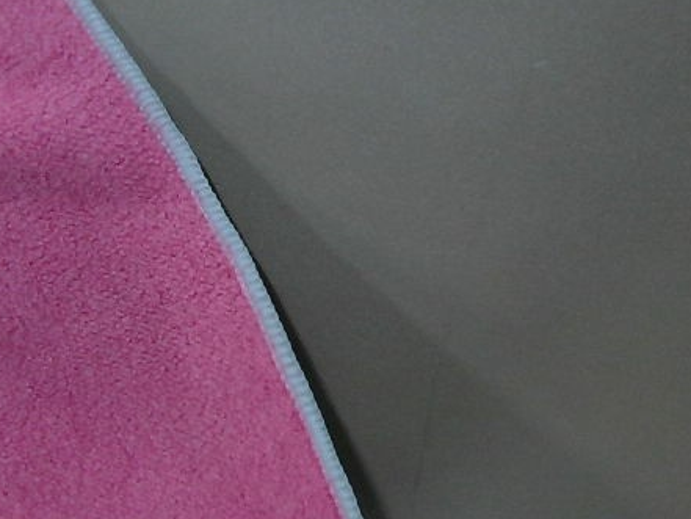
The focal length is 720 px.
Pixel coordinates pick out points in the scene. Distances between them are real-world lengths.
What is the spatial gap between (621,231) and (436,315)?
52mm

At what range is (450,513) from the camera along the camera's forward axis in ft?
0.647

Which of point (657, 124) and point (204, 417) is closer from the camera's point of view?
point (657, 124)

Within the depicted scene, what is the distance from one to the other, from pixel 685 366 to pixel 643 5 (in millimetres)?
91

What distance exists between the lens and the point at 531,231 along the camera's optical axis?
19.1 centimetres

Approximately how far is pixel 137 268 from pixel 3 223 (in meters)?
0.047

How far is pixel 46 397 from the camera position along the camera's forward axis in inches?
8.55

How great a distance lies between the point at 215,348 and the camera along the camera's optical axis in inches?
8.11

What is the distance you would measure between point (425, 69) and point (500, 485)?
114 mm

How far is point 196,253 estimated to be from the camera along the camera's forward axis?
20.7cm

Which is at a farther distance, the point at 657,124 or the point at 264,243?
the point at 264,243

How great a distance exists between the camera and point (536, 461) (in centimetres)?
19.2

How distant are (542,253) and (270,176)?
0.256ft

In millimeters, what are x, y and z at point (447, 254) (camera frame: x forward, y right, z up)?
(196, 27, 1)

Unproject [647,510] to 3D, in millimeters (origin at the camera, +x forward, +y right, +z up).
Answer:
(186, 78, -65)

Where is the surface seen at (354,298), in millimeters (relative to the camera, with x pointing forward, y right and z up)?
(202, 3, -11)

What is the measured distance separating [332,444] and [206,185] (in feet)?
0.270

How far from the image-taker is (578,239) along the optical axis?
189mm

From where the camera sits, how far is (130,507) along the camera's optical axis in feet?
0.693

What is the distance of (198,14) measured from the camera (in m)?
0.210
